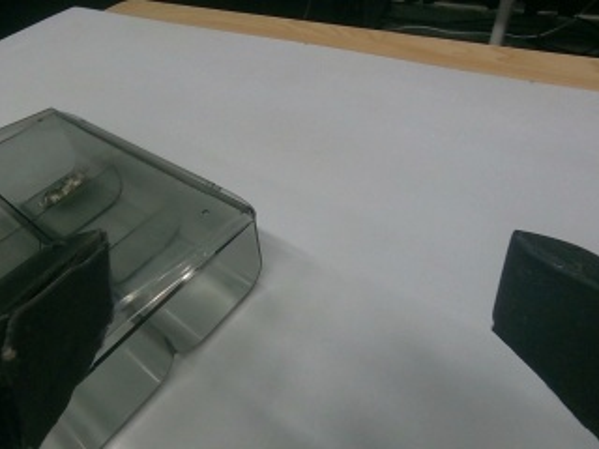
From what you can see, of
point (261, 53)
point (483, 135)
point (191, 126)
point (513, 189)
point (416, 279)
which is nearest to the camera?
point (416, 279)

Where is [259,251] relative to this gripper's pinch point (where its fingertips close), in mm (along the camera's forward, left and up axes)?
(91, 19, -7)

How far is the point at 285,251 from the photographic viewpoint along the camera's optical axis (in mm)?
222

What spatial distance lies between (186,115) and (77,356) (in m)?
0.289

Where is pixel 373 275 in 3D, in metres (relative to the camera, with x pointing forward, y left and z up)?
(0.209, -0.037, -0.026)

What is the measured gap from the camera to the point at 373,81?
0.342 meters

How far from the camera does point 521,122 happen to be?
0.289 meters

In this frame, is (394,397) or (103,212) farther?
(103,212)

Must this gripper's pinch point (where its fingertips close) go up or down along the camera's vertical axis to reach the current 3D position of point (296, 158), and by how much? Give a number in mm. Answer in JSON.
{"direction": "up", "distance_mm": 52}

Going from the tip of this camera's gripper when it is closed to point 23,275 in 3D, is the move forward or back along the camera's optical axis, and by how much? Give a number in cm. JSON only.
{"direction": "back", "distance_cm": 5.1}

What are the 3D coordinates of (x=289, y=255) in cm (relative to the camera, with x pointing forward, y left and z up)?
(22.1, 0.6, -1.7)

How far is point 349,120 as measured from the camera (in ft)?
1.000

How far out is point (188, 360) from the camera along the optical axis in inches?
7.15

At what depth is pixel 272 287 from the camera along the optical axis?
207mm

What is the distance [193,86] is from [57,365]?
0.337 m

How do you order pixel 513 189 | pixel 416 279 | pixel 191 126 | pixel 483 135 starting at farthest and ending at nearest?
1. pixel 191 126
2. pixel 483 135
3. pixel 513 189
4. pixel 416 279

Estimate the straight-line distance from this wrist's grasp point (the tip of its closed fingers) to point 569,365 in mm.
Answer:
64

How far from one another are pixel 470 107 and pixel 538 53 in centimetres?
15.0

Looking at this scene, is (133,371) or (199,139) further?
(199,139)

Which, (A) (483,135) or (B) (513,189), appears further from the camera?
(A) (483,135)

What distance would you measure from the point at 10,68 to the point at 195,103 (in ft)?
0.863

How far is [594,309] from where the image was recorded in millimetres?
70

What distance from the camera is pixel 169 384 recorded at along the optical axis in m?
0.174

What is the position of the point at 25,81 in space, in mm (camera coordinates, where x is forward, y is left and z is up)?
(401, 289, 151)

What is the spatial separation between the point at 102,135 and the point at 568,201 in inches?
10.64

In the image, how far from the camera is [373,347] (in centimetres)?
18.3

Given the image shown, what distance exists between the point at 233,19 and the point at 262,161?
33.6cm
